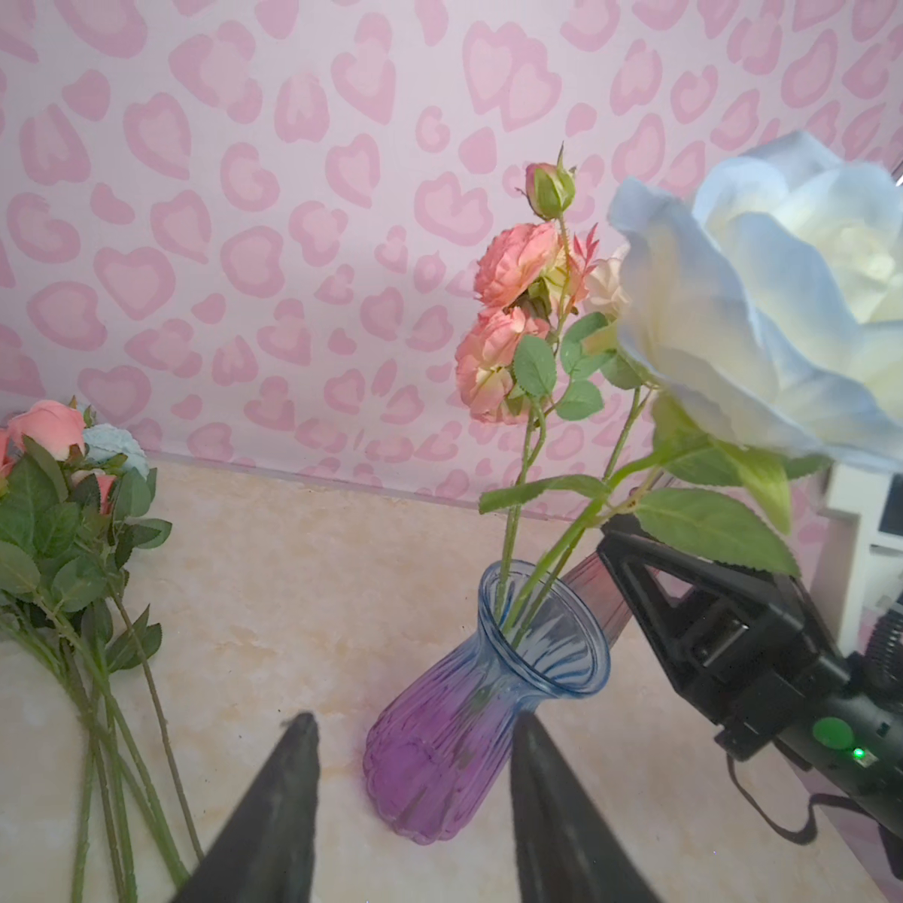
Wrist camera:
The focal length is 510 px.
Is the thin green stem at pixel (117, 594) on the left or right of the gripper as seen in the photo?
left
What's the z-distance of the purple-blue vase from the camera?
approx. 14.5 in
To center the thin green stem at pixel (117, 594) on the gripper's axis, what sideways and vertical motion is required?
9.5 in left, then 7.9 in down
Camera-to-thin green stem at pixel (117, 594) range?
approx. 16.7 in
